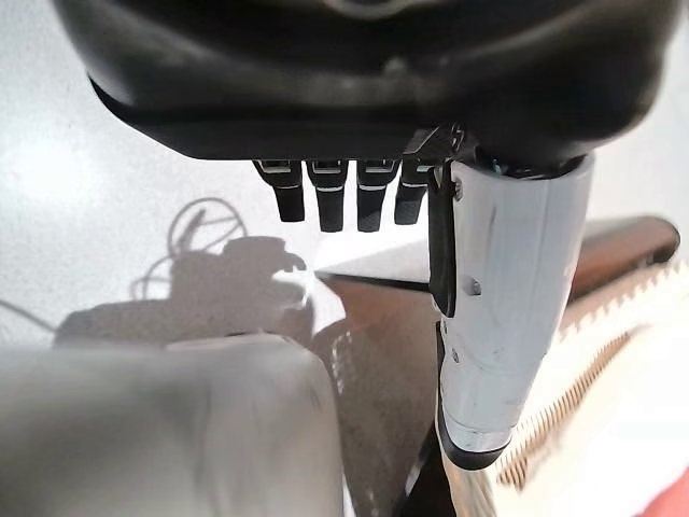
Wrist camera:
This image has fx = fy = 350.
1. Report the depth value at the point at 144,302.
Depth: 45.0cm.
2. From this vantage point, how far off is the spot @ 382,355?
53.9cm, roughly.
3. i need the depth for the point at 83,124
Depth: 46.2cm.
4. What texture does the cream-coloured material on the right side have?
Ribbed, with ridges
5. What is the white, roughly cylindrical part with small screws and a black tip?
It is a digit of the robot's hand, resembling a thumb.
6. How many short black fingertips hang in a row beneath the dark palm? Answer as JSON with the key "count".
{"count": 4}
